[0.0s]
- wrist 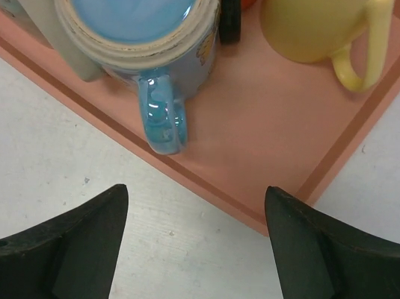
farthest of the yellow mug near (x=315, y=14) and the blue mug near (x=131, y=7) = yellow mug
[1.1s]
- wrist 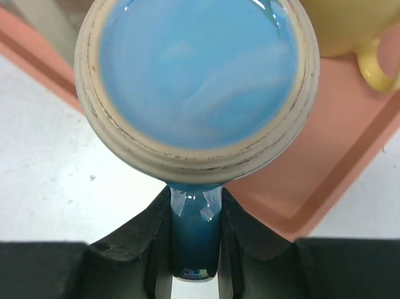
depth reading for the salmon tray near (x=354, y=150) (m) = 0.231
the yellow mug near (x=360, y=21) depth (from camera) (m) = 0.165
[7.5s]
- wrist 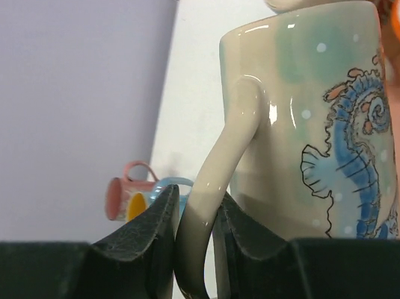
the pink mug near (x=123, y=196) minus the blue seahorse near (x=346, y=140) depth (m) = 0.445
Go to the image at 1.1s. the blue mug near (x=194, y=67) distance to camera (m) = 0.100
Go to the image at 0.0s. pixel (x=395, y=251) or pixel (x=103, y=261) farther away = pixel (x=103, y=261)
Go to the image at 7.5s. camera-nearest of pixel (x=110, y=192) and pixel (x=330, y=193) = pixel (x=330, y=193)
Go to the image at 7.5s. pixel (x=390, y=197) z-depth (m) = 0.122
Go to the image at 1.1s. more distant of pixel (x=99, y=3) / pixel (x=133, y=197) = pixel (x=133, y=197)
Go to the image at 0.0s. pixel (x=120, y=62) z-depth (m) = 0.144
